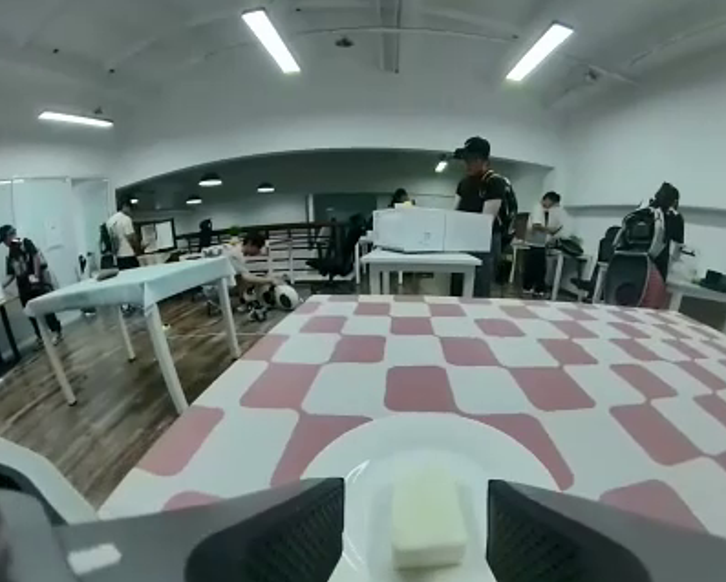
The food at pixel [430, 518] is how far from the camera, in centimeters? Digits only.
9.8

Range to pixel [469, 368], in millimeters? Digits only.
279

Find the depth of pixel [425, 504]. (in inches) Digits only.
4.2

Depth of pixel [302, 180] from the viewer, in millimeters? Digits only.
5238

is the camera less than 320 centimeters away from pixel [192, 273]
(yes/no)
Yes

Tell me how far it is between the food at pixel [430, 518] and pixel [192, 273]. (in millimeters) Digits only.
1782

